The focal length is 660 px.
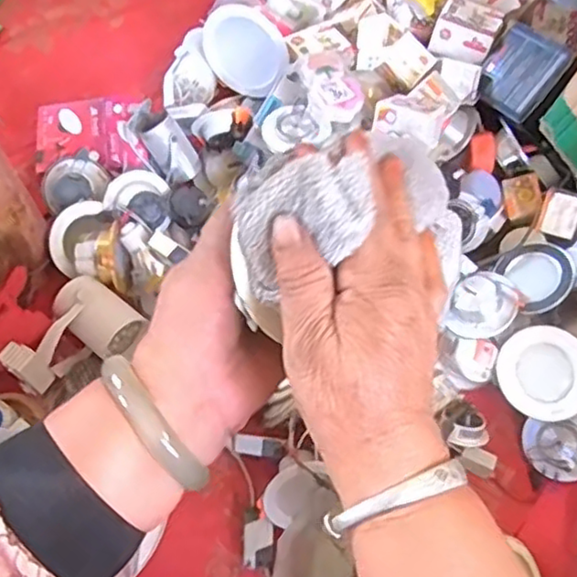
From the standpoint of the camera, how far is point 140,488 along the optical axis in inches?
11.85

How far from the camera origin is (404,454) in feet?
0.836

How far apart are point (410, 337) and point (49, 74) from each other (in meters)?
1.011

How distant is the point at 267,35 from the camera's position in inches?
37.45

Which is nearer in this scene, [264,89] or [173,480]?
[173,480]

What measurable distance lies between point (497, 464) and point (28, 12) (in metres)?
1.059

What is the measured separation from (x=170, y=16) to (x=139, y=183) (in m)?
0.458

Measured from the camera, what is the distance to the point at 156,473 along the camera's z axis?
0.303m

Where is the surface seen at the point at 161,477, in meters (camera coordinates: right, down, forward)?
(-0.059, 0.088, 0.305)

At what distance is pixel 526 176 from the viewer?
88.3 centimetres

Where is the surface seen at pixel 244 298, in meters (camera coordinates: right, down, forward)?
(-0.020, 0.005, 0.301)

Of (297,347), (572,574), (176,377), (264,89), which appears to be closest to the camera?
(297,347)

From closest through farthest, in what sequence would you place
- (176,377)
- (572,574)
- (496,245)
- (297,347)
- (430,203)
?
(297,347), (176,377), (430,203), (572,574), (496,245)

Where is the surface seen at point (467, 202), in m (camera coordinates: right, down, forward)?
(0.235, -0.112, 0.861)

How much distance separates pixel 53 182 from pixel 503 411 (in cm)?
68.5

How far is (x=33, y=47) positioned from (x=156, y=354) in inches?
38.27

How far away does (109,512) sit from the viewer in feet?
0.942

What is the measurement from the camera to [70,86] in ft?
3.628

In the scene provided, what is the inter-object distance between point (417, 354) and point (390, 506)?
2.36 inches

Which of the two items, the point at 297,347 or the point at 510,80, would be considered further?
the point at 510,80

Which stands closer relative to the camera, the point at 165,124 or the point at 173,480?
the point at 173,480

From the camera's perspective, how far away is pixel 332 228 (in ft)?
0.839

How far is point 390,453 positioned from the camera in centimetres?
25.4
